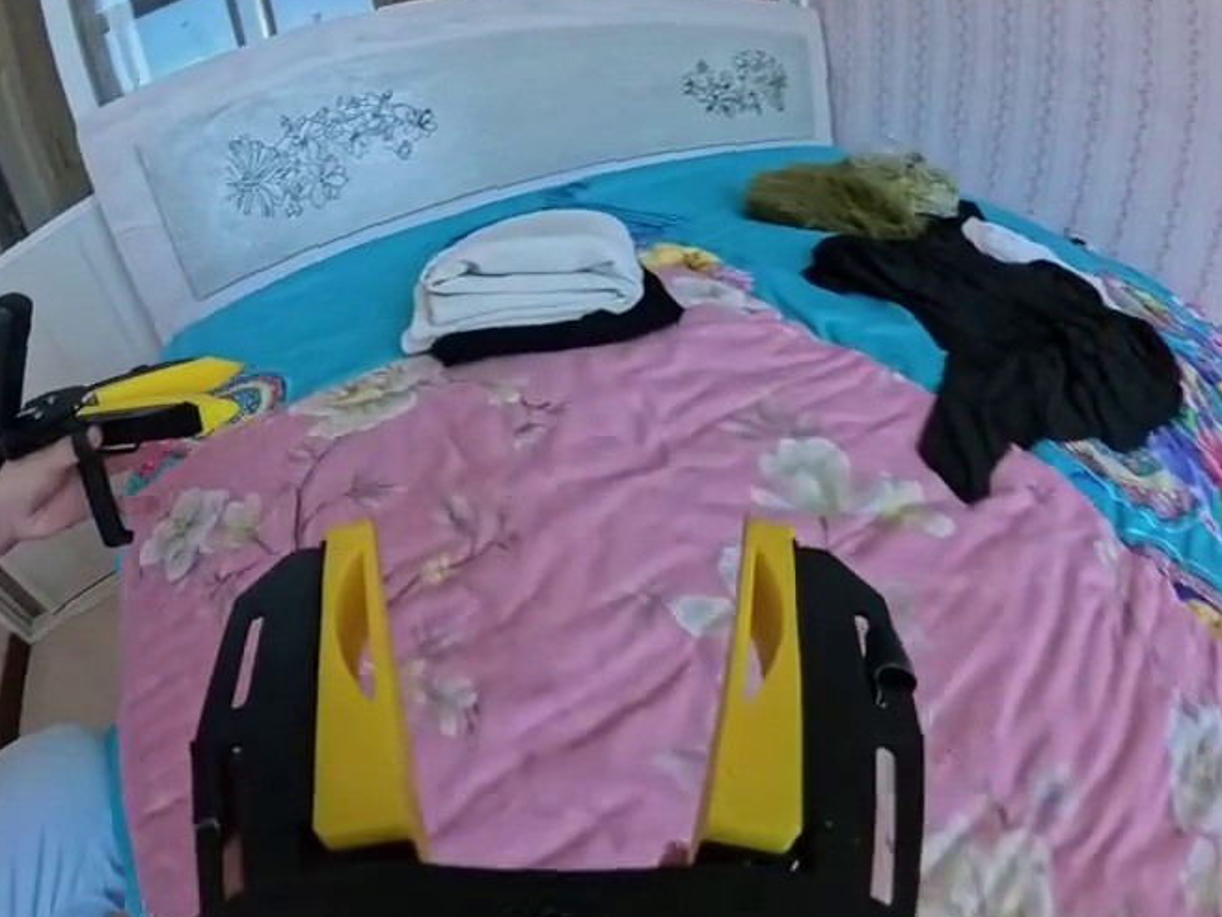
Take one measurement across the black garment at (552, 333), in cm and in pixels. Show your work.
Real span ≈ 25.9 cm
Edges: (458, 365), (670, 294)
Apparent span = sqrt((670 - 458)^2 + (365 - 294)^2) = 224 px
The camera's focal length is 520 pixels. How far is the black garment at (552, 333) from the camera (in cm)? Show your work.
Depth = focal length * real span / apparent span = 520 * 25.9 / 224 = 60.1 cm
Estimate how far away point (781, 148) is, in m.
1.159
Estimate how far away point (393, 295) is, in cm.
76.6
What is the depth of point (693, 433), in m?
0.448
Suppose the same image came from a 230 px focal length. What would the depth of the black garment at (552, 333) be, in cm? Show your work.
Depth = focal length * real span / apparent span = 230 * 25.9 / 224 = 26.6 cm
